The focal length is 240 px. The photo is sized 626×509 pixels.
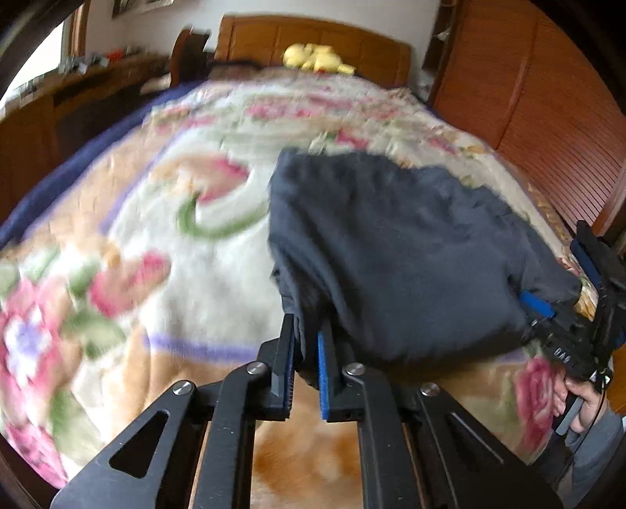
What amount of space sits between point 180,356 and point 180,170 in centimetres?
26.5

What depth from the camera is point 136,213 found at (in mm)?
217

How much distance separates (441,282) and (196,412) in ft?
0.523

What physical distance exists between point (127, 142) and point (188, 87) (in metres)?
0.586

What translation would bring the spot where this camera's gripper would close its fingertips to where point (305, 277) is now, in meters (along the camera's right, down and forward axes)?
(-0.001, -0.027, 0.001)

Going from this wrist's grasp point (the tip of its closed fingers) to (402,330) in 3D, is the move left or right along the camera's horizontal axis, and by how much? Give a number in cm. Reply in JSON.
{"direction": "right", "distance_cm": 5.4}

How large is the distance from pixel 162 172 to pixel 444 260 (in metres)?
0.354

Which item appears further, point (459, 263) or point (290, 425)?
point (459, 263)

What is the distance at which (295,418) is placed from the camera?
10.9 cm

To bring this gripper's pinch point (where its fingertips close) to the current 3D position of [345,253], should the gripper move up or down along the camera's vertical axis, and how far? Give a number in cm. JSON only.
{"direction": "up", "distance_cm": 4.0}

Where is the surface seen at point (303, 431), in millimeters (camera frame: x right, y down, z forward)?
(-2, 89, 103)

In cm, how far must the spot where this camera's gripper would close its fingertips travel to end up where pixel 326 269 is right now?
3.3

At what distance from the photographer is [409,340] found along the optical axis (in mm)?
122

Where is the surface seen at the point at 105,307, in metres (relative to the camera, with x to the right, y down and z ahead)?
(-0.156, 0.035, 0.134)

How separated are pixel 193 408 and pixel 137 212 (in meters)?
0.245

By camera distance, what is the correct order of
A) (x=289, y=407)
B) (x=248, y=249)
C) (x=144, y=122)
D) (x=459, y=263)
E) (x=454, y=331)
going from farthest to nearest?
1. (x=144, y=122)
2. (x=248, y=249)
3. (x=459, y=263)
4. (x=454, y=331)
5. (x=289, y=407)

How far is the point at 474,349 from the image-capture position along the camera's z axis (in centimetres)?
13.1

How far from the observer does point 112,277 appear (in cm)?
15.6

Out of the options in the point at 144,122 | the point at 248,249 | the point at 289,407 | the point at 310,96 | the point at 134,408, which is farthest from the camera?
the point at 310,96

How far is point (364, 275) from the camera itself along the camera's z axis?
14.3 cm

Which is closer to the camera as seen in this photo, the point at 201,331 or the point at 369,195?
the point at 201,331

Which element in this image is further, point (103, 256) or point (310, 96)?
point (310, 96)

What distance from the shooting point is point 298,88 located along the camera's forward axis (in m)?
0.868

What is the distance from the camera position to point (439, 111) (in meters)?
1.157

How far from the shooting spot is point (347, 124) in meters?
0.532

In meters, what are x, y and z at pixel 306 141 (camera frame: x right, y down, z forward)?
(-0.002, -0.221, 0.401)

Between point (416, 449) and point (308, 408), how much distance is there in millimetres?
75
